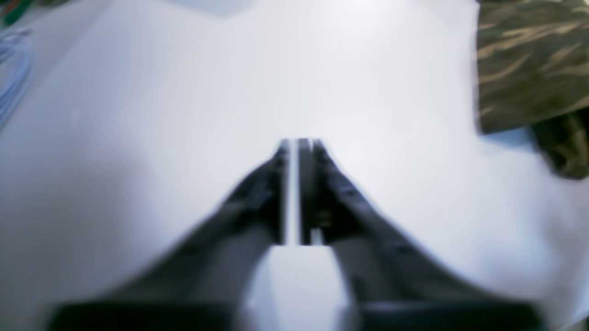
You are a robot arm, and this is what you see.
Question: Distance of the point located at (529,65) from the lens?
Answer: 24.3 centimeters

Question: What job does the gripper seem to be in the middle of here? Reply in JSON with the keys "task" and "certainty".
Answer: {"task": "possibly handling the fabric lying on the white surface", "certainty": "low"}

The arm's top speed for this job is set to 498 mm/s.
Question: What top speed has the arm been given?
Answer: 498 mm/s

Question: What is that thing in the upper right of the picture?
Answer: Camouflage-patterned cloth

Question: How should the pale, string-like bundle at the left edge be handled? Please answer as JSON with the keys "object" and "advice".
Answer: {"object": "pale string-like bundle", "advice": "Keep the gripper clear of it, or move it gently so it does not snag or tangle."}

